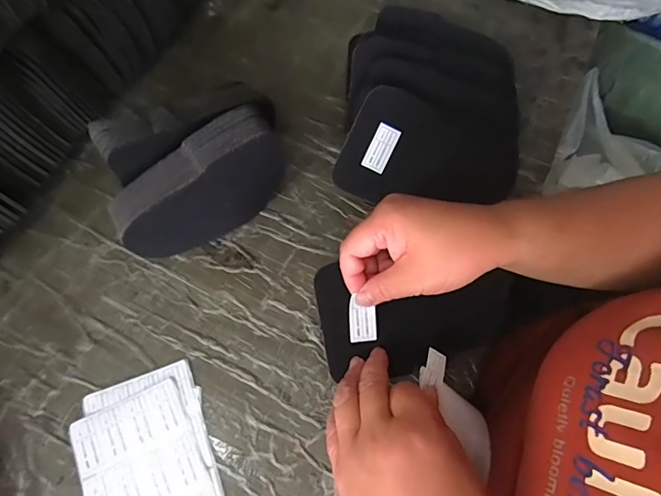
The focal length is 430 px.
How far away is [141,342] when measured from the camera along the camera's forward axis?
0.36 m

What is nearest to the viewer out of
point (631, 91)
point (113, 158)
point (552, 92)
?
point (113, 158)

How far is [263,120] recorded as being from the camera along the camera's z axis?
328 millimetres

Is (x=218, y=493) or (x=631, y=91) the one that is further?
(x=631, y=91)

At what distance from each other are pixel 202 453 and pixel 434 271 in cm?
22.4

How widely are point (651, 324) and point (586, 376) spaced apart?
0.144ft

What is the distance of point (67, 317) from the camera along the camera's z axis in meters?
0.36

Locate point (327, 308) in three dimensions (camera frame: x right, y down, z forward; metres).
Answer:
(-0.002, 0.047, 0.333)

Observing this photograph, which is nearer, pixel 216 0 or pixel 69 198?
pixel 69 198

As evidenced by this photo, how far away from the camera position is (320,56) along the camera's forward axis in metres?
0.47

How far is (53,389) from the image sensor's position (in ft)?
1.13

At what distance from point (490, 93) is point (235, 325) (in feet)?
1.02

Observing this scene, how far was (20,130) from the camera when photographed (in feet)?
1.16

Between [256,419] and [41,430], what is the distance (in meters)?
0.16

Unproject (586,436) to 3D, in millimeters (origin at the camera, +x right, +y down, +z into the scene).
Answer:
(133, 98, 223)

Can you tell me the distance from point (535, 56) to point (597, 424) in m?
0.40

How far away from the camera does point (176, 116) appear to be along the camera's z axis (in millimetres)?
326

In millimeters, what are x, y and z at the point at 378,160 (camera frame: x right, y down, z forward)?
(44, -78, 388)

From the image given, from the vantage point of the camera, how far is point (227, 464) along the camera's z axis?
0.33 meters

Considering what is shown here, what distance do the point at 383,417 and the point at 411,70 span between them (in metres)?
0.29

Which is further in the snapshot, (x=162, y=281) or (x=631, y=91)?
(x=631, y=91)

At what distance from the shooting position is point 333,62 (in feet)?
1.54

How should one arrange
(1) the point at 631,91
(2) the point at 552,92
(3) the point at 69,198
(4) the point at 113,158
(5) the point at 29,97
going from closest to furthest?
(4) the point at 113,158
(5) the point at 29,97
(3) the point at 69,198
(2) the point at 552,92
(1) the point at 631,91
